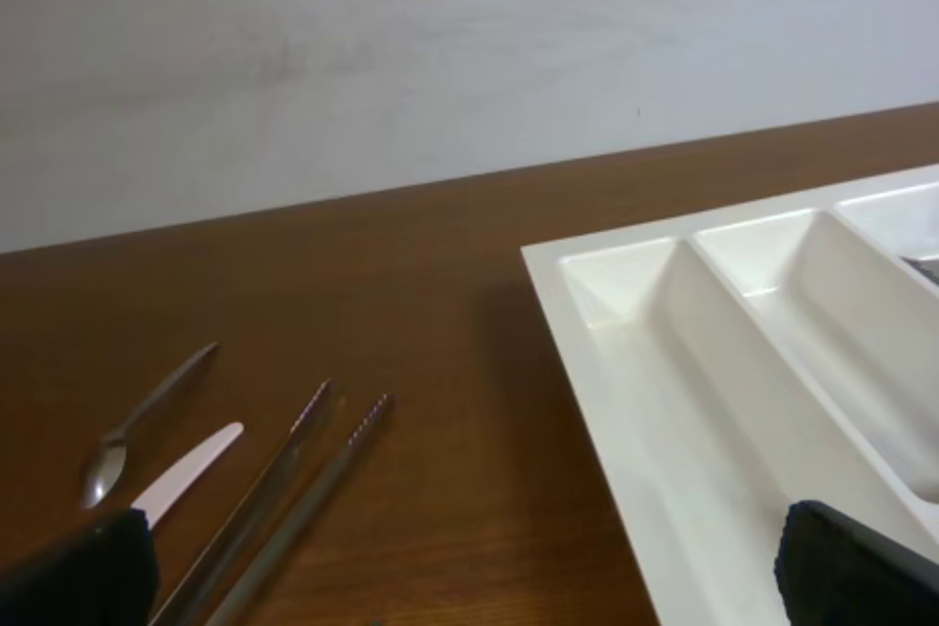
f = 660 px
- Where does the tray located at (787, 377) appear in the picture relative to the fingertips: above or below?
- In the picture, the tray located at (787, 377) is above the fingertips.
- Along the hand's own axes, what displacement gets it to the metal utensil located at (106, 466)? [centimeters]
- Measured from the fingertips in the gripper's own frame, the metal utensil located at (106, 466) lies 19.9 cm to the left, 16.2 cm down and 21.1 cm forward.
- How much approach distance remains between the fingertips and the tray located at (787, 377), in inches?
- Around 6.8 in forward.
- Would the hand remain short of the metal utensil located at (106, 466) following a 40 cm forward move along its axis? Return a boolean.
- false
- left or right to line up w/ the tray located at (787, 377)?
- Hmm, right.
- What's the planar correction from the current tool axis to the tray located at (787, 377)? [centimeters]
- The sideways and vertical offset from the gripper's axis to the tray located at (787, 377) is 13.7 cm to the right and 8.1 cm down.
